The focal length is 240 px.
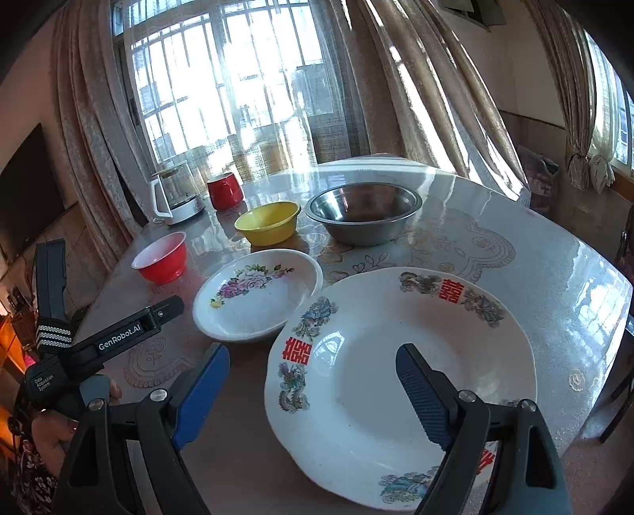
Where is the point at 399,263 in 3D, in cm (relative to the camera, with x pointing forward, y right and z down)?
(29.1, 11.0, -1.6)

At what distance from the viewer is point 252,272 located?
1.046ft

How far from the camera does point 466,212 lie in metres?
0.370

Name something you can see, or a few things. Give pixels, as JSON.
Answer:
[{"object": "barred window", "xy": [221, 79]}]

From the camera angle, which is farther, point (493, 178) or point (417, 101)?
point (493, 178)

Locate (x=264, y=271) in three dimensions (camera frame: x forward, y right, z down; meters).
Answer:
(0.318, -0.062, -0.006)

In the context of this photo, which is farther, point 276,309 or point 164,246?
point 164,246

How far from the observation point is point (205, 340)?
0.809 feet

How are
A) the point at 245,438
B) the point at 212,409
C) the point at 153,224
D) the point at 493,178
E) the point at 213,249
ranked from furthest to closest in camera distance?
the point at 493,178 > the point at 153,224 > the point at 213,249 > the point at 212,409 > the point at 245,438

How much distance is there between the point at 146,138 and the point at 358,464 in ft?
4.310

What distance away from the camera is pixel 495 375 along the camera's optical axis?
0.403 ft

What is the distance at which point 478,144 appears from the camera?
88.0 centimetres

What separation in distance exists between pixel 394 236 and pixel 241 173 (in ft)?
3.111

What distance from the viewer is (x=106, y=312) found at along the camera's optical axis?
0.334 metres

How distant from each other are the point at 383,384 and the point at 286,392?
0.070 m

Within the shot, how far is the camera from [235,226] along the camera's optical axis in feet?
1.247

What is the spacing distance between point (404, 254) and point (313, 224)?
0.180 metres

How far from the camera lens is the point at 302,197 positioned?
557 mm
